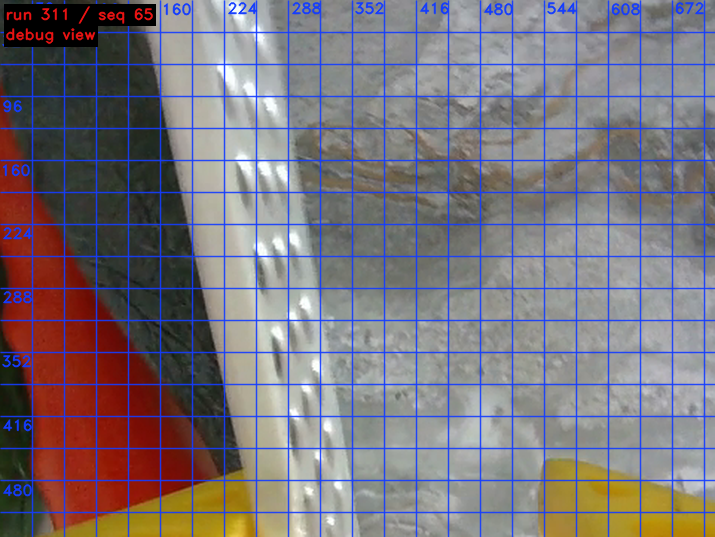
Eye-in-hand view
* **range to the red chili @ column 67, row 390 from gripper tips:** 8.9 centimetres
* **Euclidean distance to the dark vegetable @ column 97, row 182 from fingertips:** 9.0 centimetres
